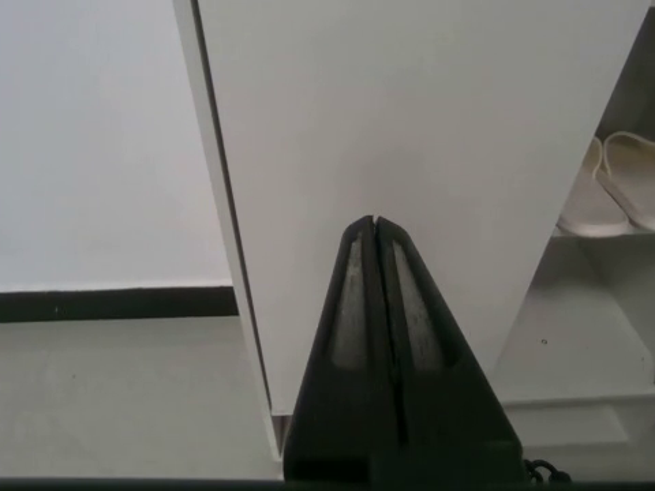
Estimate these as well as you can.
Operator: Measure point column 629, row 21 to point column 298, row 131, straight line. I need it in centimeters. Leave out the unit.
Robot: 17
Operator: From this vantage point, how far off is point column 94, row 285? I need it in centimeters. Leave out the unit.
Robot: 67
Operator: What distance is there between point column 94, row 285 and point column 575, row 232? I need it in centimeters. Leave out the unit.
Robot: 64
